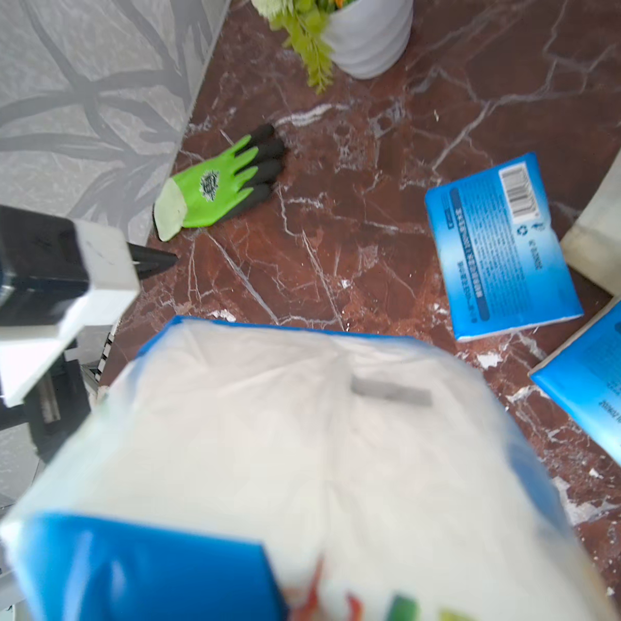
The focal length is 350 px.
Q1. Looking at this picture, how long is the barcode pack at pixel (x=508, y=281) (inches)? No need to be exact. Use a full sentence.
A1. Along its longest axis, the barcode pack at pixel (x=508, y=281) measures 5 inches.

Q2. distance from camera to the green glove (inches)? No need to be exact. Use a full sentence.
A2. The green glove is at a depth of 20 inches.

Q3. How far does the barcode pack at pixel (x=508, y=281) lie from the point of view of this shot (inches)? No need to be exact. Use a full sentence.
A3. The barcode pack at pixel (x=508, y=281) lies at roughly 11 inches from the camera.

